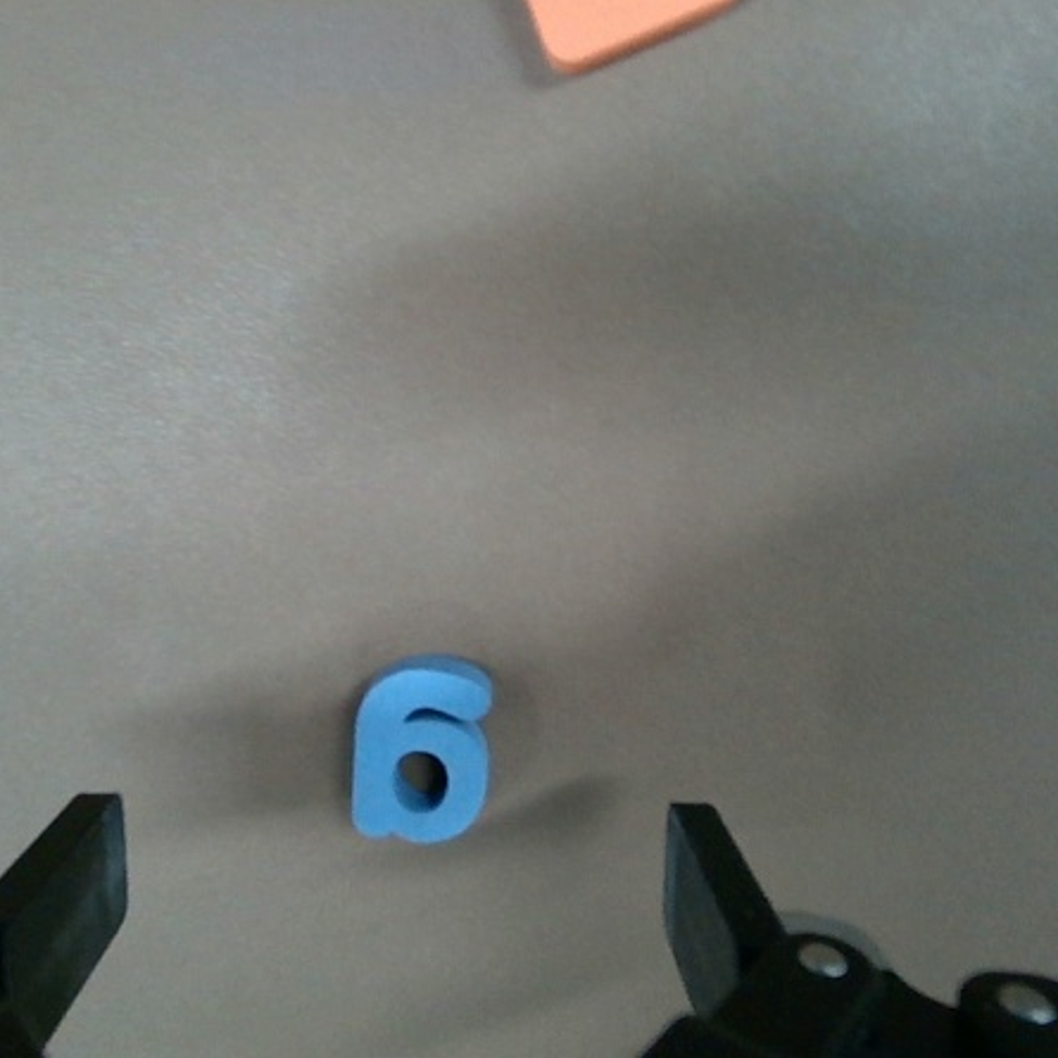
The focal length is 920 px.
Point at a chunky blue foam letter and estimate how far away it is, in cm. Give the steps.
Position in the image: (424, 707)
Opposite edges: (418, 842), (424, 657)
Size in the image = sqrt((424 - 418)**2 + (842 - 657)**2) = 185 px
Actual size ~ 3.4 cm
Depth = focal length * actual size / size in the image = 920 * 3.4 / 185 = 16.9 cm
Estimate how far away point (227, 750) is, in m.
0.172
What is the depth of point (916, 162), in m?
0.146
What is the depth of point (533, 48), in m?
0.147
